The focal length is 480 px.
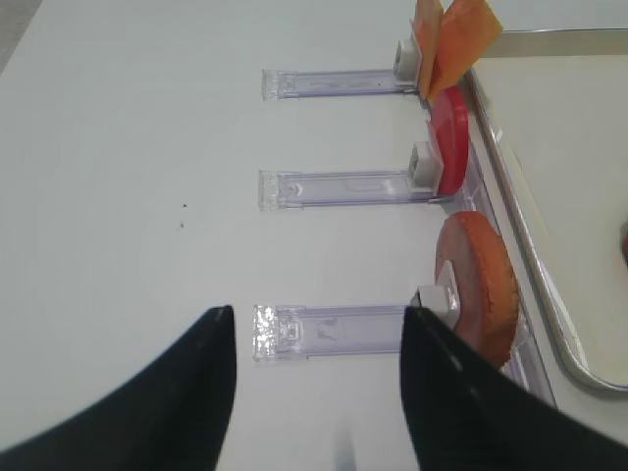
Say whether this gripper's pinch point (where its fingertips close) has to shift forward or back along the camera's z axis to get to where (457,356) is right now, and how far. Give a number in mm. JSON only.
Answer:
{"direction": "back", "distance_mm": 30}

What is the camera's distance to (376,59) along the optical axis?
1.691 ft

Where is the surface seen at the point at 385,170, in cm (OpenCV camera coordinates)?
(6.2, -3.8, 42.3)

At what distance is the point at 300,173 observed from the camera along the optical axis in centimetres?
42.1

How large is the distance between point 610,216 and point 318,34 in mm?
347

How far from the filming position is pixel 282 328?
13.22 inches

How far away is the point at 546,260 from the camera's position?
0.37 m

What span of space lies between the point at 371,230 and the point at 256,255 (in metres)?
0.09

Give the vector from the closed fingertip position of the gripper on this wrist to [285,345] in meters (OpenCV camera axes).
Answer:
(-0.021, 0.062, 0.207)

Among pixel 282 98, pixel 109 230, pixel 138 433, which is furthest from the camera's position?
pixel 282 98

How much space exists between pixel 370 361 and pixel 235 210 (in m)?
0.16

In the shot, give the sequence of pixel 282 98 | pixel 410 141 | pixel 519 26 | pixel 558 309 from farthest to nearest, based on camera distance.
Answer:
1. pixel 519 26
2. pixel 282 98
3. pixel 410 141
4. pixel 558 309

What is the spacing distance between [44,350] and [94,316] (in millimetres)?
37

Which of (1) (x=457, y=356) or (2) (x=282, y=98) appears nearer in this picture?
(1) (x=457, y=356)

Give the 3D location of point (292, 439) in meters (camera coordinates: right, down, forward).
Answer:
(-0.013, 0.137, 0.294)

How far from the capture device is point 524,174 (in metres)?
0.42

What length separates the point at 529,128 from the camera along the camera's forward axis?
0.45 m

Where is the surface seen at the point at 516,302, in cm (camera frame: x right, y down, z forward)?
(10.3, 4.5, 24.7)

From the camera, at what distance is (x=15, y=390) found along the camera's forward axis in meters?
0.32

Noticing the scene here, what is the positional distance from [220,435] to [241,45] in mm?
493

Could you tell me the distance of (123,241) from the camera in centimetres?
38.1

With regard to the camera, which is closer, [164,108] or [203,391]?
[203,391]

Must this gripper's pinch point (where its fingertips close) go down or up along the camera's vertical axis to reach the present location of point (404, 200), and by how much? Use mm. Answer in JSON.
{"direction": "up", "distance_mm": 39}

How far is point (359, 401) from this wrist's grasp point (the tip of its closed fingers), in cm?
20.9

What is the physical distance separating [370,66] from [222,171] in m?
0.20

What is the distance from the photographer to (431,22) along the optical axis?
422mm

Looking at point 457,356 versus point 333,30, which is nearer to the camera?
point 457,356
